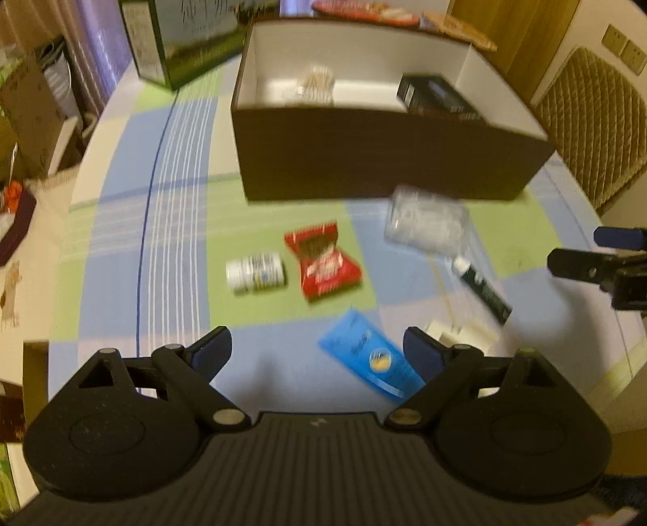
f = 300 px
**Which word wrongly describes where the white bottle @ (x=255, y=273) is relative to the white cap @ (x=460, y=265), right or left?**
right

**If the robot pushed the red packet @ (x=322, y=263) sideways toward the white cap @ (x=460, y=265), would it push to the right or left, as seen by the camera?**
right

